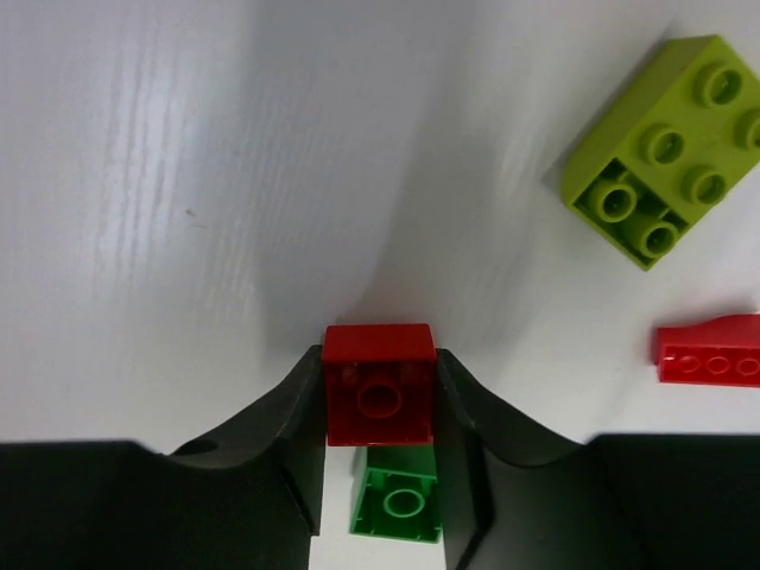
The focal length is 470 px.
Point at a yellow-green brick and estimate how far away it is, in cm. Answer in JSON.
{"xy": [666, 153], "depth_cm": 11.0}
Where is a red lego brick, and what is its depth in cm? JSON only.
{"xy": [378, 365], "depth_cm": 13.1}
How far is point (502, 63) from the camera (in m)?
0.117
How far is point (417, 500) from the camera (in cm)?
15.3
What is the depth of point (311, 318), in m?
0.146
